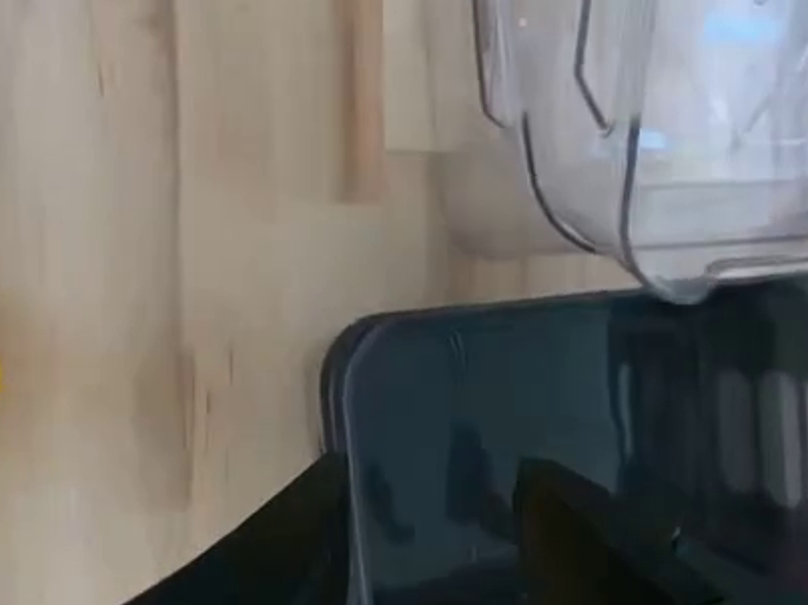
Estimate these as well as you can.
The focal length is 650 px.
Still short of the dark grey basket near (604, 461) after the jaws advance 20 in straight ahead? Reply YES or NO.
NO
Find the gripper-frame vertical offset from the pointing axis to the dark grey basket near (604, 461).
The gripper should go 4.0 in down.
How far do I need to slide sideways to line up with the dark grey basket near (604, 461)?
It comes to 3.9 in to the right.
